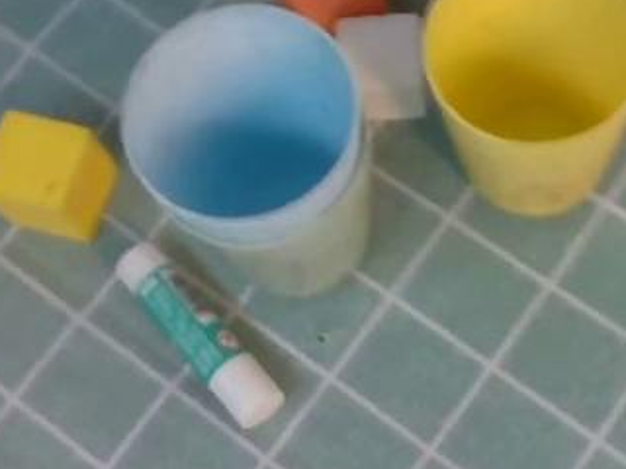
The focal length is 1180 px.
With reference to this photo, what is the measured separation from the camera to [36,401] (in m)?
0.49

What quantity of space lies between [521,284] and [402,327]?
5.2cm

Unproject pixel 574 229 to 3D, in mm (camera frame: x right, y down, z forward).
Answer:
(109, -2, 487)

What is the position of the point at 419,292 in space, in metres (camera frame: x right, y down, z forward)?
(0.044, 0.024, 0.486)

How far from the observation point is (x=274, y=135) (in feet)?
1.46

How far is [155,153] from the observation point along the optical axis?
16.29 inches

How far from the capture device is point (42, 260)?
515 mm

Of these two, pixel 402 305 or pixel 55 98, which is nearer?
pixel 402 305

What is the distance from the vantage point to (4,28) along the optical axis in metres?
0.56

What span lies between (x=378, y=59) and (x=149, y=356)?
15.6 cm

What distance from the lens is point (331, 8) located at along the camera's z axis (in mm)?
502

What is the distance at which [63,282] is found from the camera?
510 millimetres

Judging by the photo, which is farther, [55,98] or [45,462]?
[55,98]

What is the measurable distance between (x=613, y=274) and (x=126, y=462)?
211 mm

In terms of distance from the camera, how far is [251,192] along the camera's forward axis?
45.7 centimetres

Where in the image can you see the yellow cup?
[535,75]

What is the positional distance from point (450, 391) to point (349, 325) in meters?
0.05
